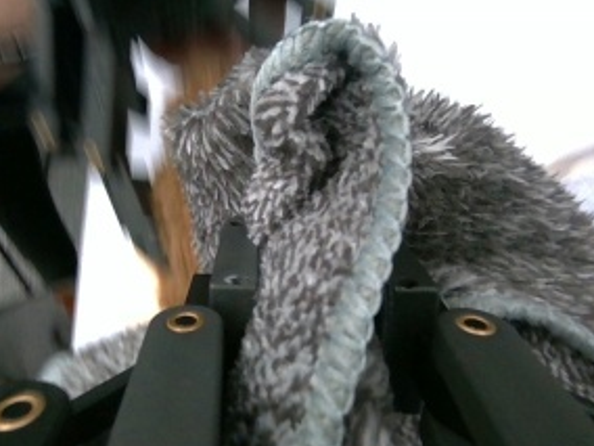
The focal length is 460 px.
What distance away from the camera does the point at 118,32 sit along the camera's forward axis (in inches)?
6.26

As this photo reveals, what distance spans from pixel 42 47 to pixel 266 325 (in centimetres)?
14.5

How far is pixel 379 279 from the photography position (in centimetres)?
7.2

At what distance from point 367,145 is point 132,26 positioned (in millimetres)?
124

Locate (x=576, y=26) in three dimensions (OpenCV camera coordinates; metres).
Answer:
(0.206, -0.146, 0.350)

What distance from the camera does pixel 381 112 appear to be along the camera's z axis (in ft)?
0.264

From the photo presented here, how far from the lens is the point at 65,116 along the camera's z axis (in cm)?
16.2

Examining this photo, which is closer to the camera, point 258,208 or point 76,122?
point 258,208

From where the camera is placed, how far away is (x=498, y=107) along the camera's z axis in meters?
0.317

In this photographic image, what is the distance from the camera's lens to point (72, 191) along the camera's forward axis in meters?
1.228

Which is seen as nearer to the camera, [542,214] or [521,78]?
[542,214]

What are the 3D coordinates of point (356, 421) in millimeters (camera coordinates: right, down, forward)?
(9, 30, 71)

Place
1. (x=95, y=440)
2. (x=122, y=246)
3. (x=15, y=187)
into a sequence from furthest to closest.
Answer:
(x=15, y=187), (x=122, y=246), (x=95, y=440)

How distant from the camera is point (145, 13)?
16.1 centimetres

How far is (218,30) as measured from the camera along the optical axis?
0.547ft

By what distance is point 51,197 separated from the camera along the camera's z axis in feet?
1.556

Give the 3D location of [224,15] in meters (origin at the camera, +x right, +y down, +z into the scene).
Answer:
(-0.027, -0.077, 0.165)

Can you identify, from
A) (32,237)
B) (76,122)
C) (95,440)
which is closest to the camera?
(95,440)

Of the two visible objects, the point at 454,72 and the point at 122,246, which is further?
the point at 454,72

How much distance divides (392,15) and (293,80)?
1.130 ft

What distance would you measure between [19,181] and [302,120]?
0.432 meters

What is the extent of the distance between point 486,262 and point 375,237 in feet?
0.149
